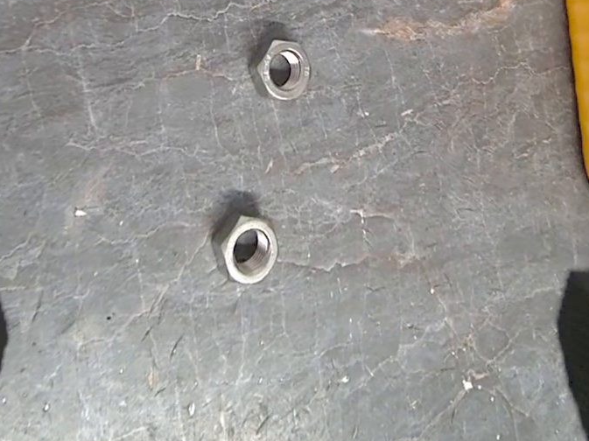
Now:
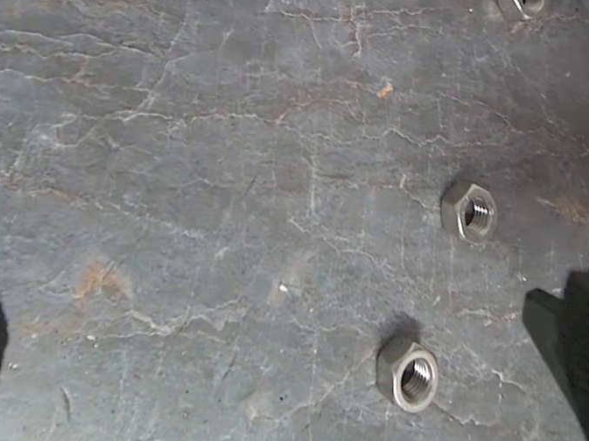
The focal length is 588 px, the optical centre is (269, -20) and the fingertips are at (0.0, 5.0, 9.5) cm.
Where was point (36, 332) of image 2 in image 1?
out of view
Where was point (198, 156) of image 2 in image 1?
out of view
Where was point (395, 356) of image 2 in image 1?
[224, 236]
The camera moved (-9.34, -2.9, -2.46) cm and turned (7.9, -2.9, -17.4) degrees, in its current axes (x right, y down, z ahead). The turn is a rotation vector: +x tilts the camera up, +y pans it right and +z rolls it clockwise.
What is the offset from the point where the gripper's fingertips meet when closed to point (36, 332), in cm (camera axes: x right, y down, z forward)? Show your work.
Same point in image 1: out of view, so can't triangulate
Depth by eye ~ 20.1 cm
Right of the camera ~ -8.0 cm
Down from the camera ~ 11.3 cm
Offset = (right, down, depth) - fingertips = (-8.0, 11.3, 20.1) - (0.0, 5.0, 9.5) = (-8.0, 6.3, 10.6) cm
Would closing now pinch that exact spot? no
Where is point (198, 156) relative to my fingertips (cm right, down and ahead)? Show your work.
Same point in image 1: out of view, so can't triangulate
Depth by eye ~ 23.2 cm
Right of the camera ~ -2.8 cm
Down from the camera ~ 6.5 cm
Offset = (right, down, depth) - fingertips = (-2.8, 6.5, 23.2) - (0.0, 5.0, 9.5) = (-2.8, 1.5, 13.7) cm
Would closing now pinch that exact spot? no
